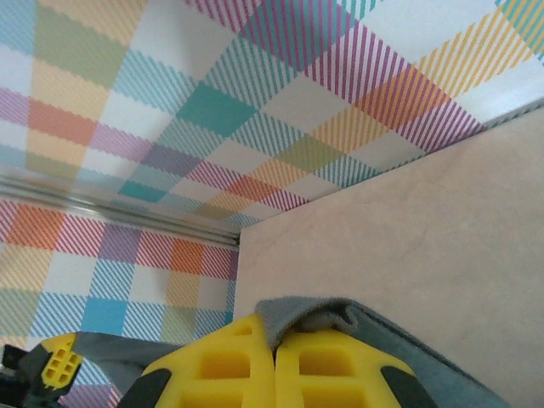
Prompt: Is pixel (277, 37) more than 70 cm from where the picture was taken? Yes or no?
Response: no

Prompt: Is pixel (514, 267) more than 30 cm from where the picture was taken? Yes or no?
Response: yes

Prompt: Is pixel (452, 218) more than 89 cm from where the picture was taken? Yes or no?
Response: no

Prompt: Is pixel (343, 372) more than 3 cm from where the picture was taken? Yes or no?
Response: yes

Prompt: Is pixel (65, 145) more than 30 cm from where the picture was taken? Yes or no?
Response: yes

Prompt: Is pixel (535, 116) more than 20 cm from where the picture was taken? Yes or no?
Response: yes

